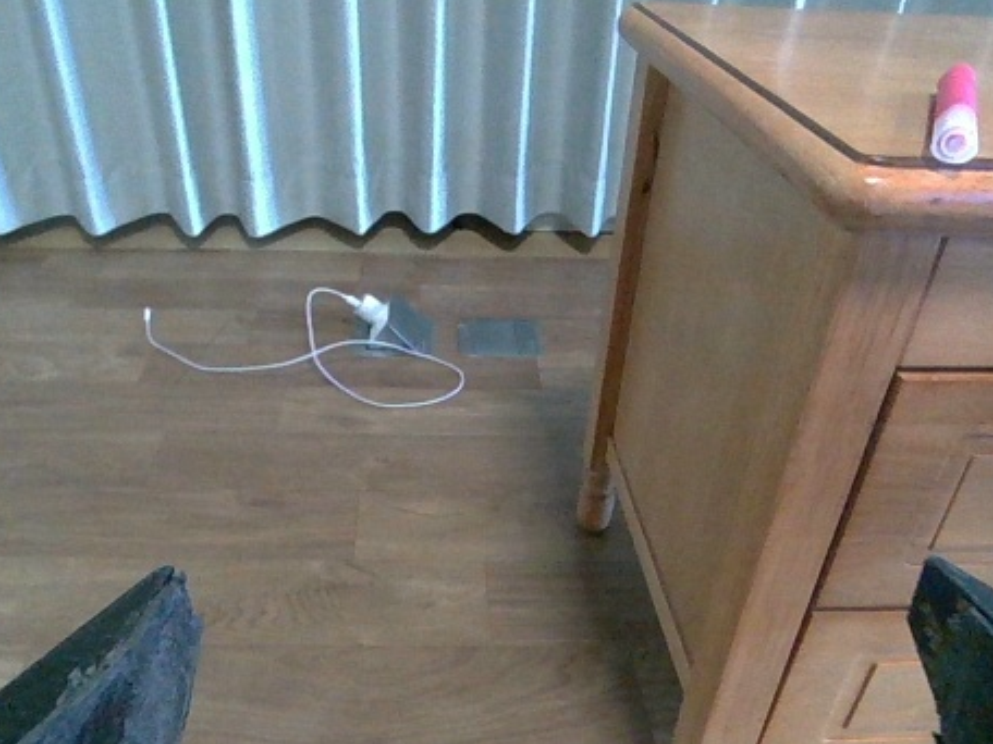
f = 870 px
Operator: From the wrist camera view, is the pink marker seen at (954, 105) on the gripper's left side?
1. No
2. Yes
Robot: 1
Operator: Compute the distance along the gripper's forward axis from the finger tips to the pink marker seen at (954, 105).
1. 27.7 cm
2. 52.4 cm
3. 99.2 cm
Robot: 1
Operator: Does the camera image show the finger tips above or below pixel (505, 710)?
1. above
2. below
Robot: 1
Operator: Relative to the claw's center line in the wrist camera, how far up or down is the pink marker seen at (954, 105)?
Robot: up by 0.8 cm
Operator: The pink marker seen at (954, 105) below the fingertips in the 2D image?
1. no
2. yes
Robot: 1
